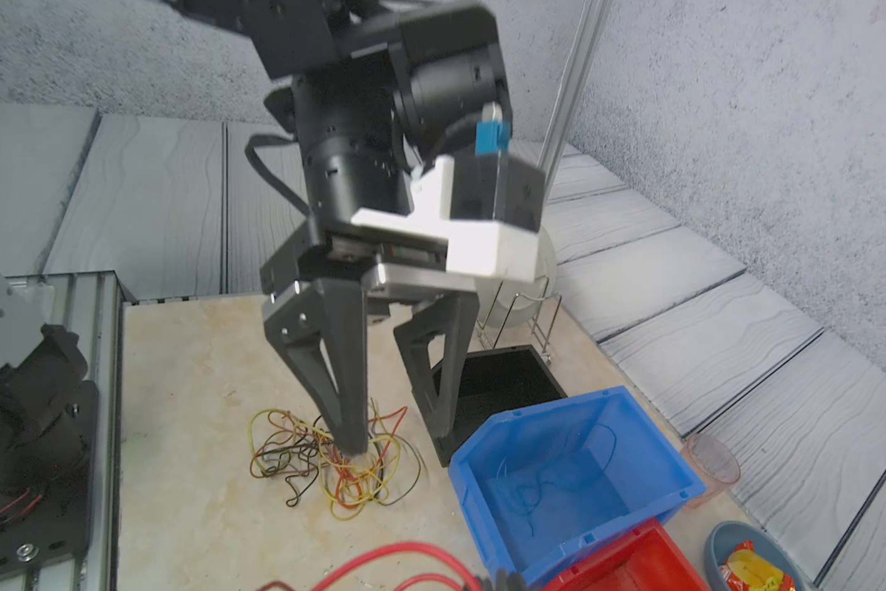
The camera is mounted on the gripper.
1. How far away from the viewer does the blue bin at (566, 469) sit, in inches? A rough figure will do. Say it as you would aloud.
Twenty-two inches.
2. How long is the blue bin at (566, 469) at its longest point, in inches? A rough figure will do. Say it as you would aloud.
Ten inches.
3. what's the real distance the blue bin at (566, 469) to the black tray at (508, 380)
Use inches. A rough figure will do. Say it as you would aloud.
Six inches.
